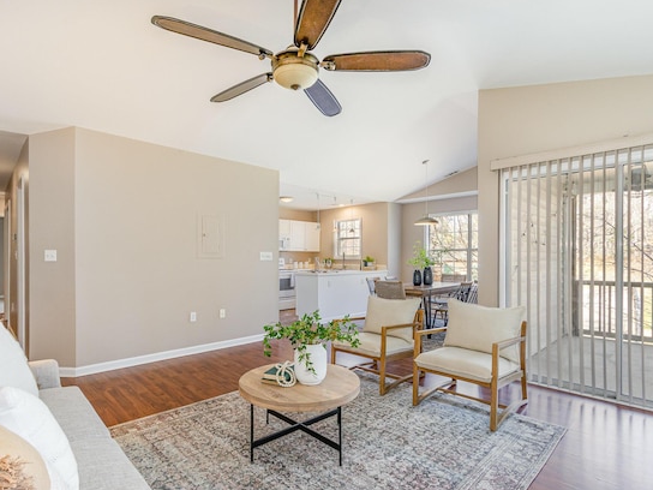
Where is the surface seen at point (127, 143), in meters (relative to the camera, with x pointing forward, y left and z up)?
(4.09, 2.20, 1.12)

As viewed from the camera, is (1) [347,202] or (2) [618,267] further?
(1) [347,202]

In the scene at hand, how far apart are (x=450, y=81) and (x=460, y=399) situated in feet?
10.3

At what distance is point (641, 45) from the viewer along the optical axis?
2.84 m

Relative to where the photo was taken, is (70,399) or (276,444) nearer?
(70,399)

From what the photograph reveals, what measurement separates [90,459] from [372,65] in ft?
7.96

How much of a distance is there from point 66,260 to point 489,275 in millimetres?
4398

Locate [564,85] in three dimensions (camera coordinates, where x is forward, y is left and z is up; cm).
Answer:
(359, -223, 149)

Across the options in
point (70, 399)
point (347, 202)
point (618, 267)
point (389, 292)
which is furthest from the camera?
point (347, 202)

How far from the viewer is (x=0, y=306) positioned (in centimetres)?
801

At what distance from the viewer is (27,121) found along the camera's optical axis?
3581 mm

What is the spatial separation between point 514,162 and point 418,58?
2123 millimetres

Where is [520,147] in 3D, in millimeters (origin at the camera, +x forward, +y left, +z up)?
(3843, -1950, 986)

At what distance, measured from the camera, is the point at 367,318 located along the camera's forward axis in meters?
3.86

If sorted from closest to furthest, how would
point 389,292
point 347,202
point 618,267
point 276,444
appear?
point 276,444 < point 618,267 < point 389,292 < point 347,202

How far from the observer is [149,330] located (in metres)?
4.23

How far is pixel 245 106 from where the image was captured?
12.9 ft

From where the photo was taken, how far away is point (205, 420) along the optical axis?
2722 millimetres

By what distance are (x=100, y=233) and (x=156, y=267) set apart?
691 mm

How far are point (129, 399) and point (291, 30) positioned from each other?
10.9 feet

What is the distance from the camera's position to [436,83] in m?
4.06

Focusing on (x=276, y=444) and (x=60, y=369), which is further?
(x=60, y=369)

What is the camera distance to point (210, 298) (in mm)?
4766
